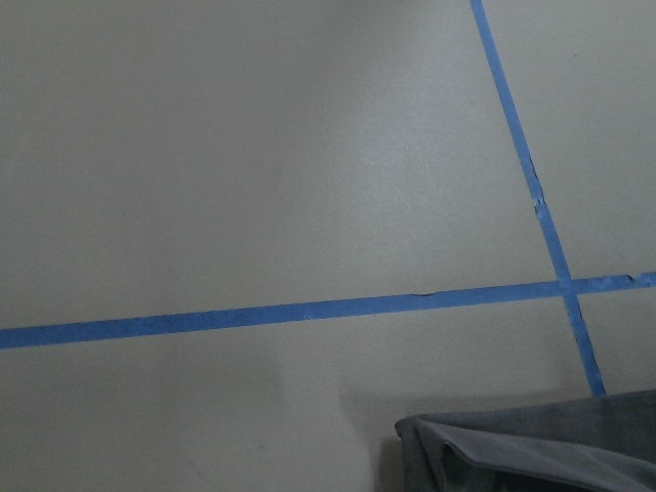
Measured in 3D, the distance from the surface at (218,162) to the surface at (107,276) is 9.3 centimetres.
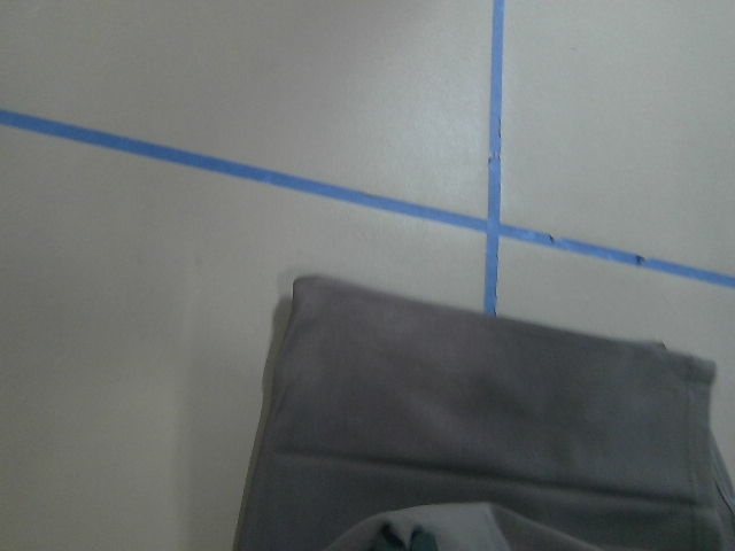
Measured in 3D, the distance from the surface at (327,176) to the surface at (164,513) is 23.1 centimetres.
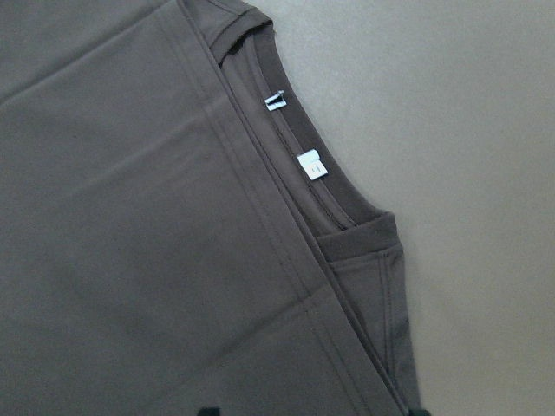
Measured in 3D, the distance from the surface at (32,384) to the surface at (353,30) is 32.7 centimetres.
